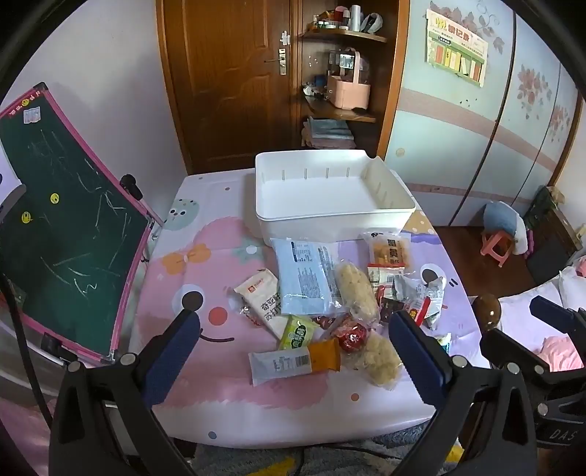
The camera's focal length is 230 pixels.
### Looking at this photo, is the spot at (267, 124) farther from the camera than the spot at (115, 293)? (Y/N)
Y

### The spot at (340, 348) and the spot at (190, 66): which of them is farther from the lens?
the spot at (190, 66)

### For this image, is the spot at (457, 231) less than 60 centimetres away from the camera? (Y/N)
N

